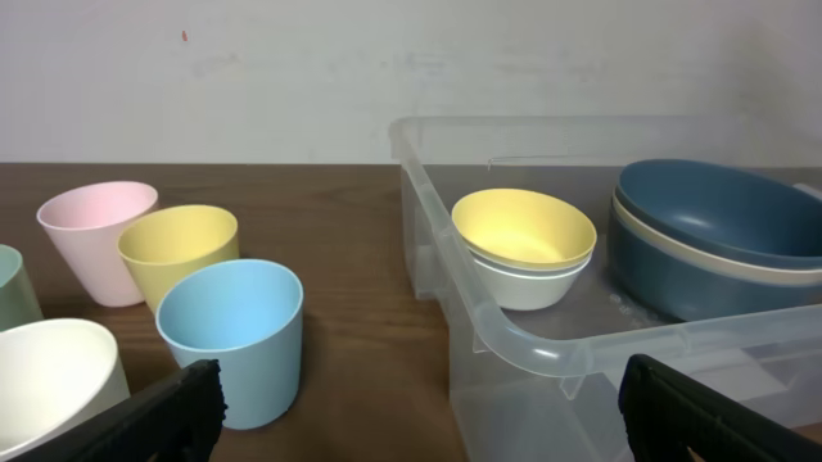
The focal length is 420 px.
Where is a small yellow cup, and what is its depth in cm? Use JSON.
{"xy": [181, 239], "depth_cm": 32.1}
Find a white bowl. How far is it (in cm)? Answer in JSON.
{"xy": [523, 290], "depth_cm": 33.3}
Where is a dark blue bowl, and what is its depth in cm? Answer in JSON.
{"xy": [735, 213], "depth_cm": 40.0}
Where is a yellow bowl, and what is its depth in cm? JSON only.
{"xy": [523, 229], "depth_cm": 40.9}
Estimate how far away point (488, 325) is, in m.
0.162
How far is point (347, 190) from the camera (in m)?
0.537
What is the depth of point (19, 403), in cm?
21.2
